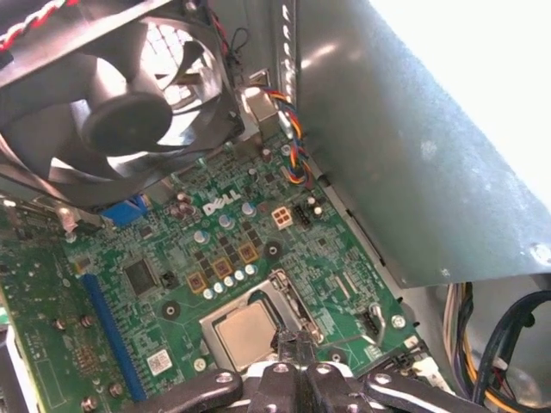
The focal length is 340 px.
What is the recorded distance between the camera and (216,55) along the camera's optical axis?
0.139 meters

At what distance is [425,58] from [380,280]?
6.05 inches

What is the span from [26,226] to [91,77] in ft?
0.393

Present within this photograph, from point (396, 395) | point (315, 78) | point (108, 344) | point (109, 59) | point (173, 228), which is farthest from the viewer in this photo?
point (173, 228)

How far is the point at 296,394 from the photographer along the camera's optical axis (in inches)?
3.97

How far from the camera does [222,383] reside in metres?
0.098

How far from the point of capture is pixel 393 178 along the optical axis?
150mm

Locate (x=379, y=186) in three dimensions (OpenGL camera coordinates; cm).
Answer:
(5.1, 1.2, -16.9)

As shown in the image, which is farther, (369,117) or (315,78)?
(315,78)

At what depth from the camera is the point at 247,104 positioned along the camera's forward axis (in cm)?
22.2

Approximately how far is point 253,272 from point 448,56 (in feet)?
0.524

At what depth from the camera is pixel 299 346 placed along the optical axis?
5.75 inches

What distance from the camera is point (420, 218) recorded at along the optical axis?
146 millimetres

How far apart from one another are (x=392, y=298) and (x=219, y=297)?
0.110m

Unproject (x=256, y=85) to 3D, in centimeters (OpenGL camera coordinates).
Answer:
(-1.3, 8.2, -22.2)

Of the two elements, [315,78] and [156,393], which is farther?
[156,393]

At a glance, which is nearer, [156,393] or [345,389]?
[345,389]

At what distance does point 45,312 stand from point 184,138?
0.375 ft

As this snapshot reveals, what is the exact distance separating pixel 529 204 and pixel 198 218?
0.190 m

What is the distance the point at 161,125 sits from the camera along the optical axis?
0.497 ft

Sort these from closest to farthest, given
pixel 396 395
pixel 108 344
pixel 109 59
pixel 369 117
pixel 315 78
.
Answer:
pixel 396 395 → pixel 109 59 → pixel 369 117 → pixel 315 78 → pixel 108 344

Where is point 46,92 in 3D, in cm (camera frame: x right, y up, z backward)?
(-7.8, 4.0, -11.4)

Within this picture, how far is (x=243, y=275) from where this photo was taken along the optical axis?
0.216 meters
